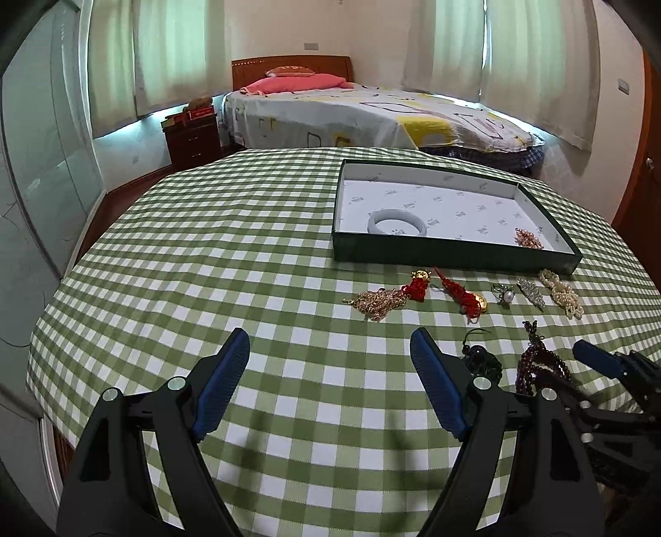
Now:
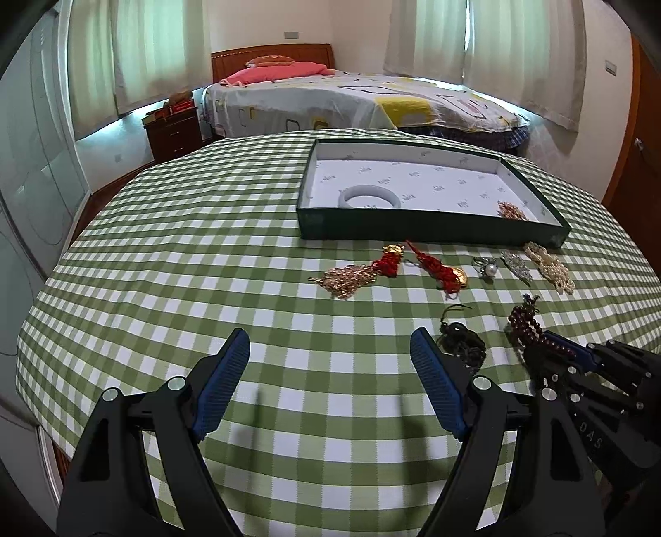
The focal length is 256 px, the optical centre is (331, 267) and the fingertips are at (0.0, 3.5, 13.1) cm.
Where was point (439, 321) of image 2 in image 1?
[462, 344]
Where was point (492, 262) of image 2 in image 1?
[510, 289]
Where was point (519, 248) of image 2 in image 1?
[534, 275]
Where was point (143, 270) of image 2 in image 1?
[173, 280]
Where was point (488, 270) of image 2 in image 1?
[506, 297]
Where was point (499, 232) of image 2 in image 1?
[517, 260]
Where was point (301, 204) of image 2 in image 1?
[335, 227]
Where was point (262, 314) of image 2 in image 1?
[299, 332]
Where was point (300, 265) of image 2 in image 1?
[334, 286]
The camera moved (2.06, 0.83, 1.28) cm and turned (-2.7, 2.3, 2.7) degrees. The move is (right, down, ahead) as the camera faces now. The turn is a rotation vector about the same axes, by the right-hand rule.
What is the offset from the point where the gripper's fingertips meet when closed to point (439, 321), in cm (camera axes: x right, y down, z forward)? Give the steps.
In image 1: (462, 344)
Lens distortion: too large to triangulate
Depth ≈ 17.4 cm
Right of the camera ≈ 8.0 cm
Down from the camera ≈ 4.0 cm
From the fingertips = (right, down, depth) − fingertips = (8.0, 4.0, 17.4) − (0.0, 3.5, 13.1) = (8.0, 0.5, 4.3) cm
Would the fingertips close on that exact spot? no
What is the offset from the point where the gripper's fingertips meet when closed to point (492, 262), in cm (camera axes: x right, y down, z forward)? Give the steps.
In image 1: (510, 289)
Lens distortion: too large to triangulate
Depth ≈ 19.7 cm
Right of the camera ≈ 14.5 cm
Down from the camera ≈ -0.4 cm
From the fingertips = (right, down, depth) − fingertips = (14.5, -0.4, 19.7) − (0.0, 3.5, 13.1) = (14.5, -3.9, 6.6) cm
Would the fingertips close on that exact spot? no
